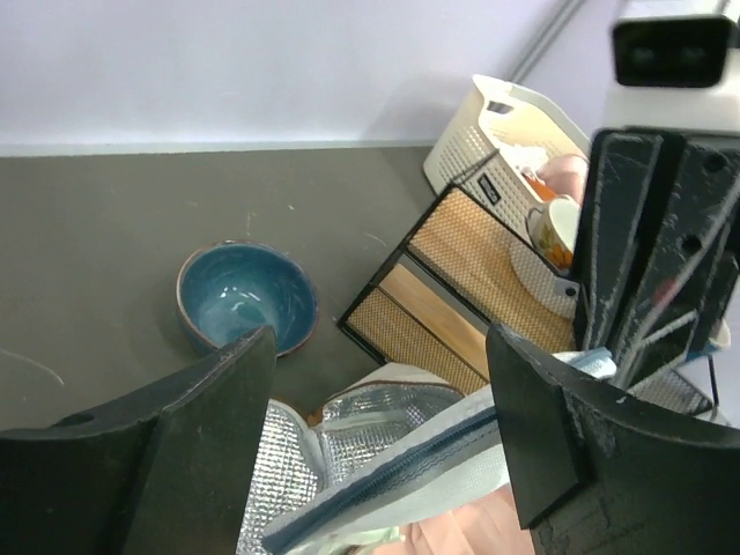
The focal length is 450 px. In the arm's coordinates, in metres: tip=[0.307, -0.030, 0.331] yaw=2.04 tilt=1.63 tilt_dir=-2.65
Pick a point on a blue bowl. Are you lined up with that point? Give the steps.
Blue bowl: at (245, 295)
Spot straight below the gripper: (212, 550)
Error right in the picture ≈ -0.029 m, after correcting for the viewing angle (in raw pixels, the point is right of the landing spot)
Error up in the picture ≈ 0.240 m
Picture right, in the arm's axes = (cos(yaw), sin(yaw)) = (cos(2.04), sin(2.04)) = (-0.452, 0.892)
Picture up, in the arm's axes = (-sin(yaw), cos(yaw)) = (-0.892, -0.452)
Move = error right × picture right + error up × picture up = -0.029 × (-0.452, 0.892) + 0.240 × (-0.892, -0.452) = (-0.201, -0.134) m
New position = tip + move = (0.307, -0.030) + (-0.201, -0.134) = (0.106, -0.164) m
Length of the move = √((-0.201)² + (-0.134)²) = 0.242 m
Lined up (within 0.02 m)? 0.242 ≥ 0.02, so no
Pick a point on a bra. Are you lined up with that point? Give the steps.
Bra: at (463, 526)
Spot straight below the gripper: (212, 550)
Error right in the picture ≈ 0.200 m
Error up in the picture ≈ 0.027 m
Picture right, in the arm's axes = (cos(yaw), sin(yaw)) = (cos(2.04), sin(2.04)) = (-0.452, 0.892)
Picture up, in the arm's axes = (-sin(yaw), cos(yaw)) = (-0.892, -0.452)
Move = error right × picture right + error up × picture up = 0.200 × (-0.452, 0.892) + 0.027 × (-0.892, -0.452) = (-0.114, 0.166) m
New position = tip + move = (0.307, -0.030) + (-0.114, 0.166) = (0.193, 0.136) m
Length of the move = √((-0.114)² + 0.166²) = 0.201 m
Lined up (within 0.02 m)? 0.201 ≥ 0.02, so no
